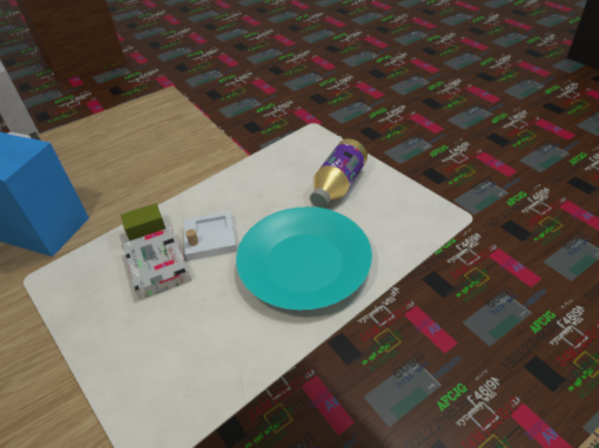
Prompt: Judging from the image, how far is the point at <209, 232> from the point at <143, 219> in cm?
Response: 10.1

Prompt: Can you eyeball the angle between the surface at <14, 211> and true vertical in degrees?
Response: 0

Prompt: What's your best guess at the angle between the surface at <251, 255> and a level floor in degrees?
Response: 27

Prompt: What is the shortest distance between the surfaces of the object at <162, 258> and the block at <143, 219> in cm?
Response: 1.1

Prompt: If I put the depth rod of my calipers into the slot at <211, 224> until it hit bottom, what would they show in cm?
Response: 0.7

